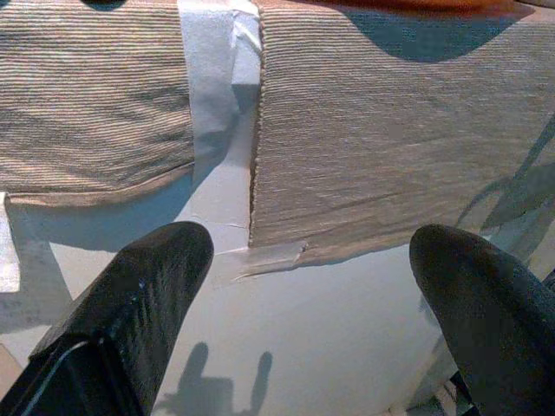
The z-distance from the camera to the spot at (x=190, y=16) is 14.8 cm.
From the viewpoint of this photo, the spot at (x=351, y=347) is 49.9 cm away.
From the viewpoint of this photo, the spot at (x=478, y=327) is 7.3 cm away.
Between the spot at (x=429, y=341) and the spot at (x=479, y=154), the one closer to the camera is the spot at (x=479, y=154).
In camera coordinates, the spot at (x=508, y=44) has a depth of 20.9 cm.
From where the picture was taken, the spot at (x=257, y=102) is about 18.3 cm away.
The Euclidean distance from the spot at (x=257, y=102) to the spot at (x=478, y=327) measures 14.6 cm.
